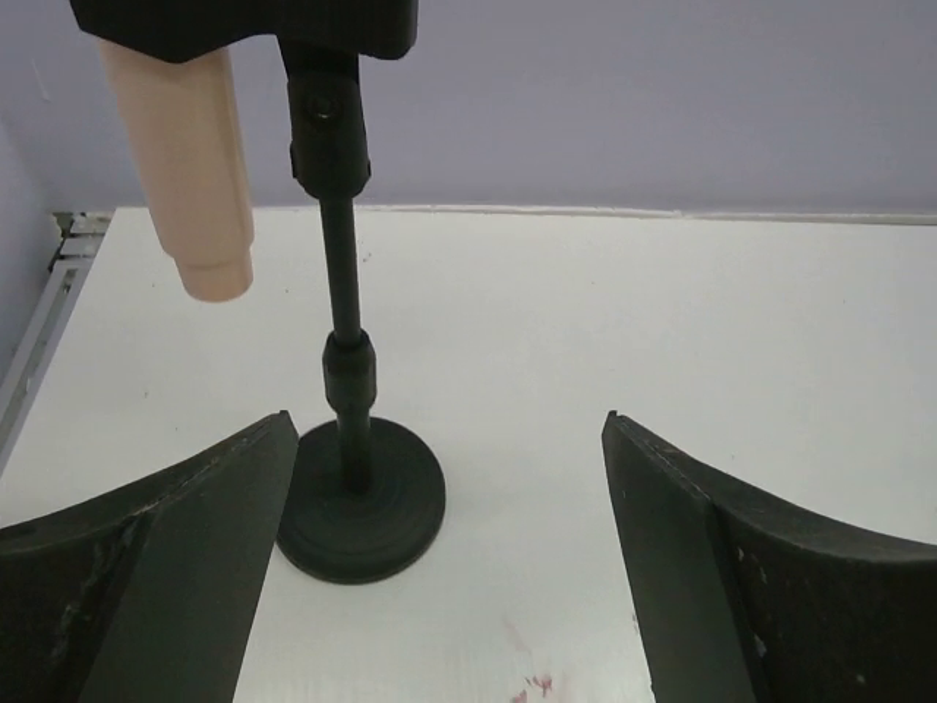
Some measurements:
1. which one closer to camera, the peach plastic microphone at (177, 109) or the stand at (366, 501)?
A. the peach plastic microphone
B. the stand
A
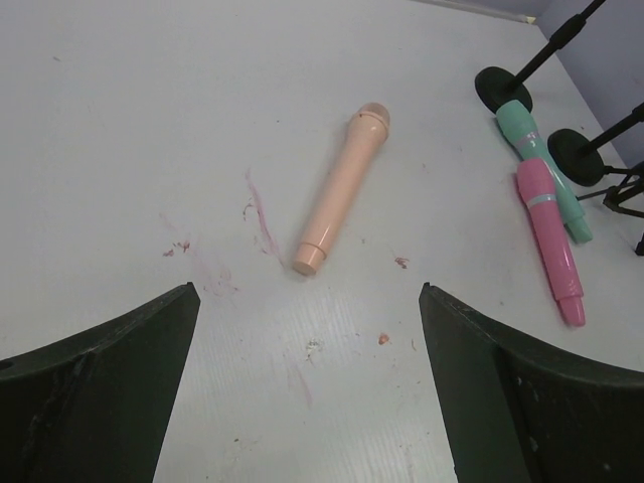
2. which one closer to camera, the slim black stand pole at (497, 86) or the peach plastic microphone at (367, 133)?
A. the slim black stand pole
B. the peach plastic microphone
B
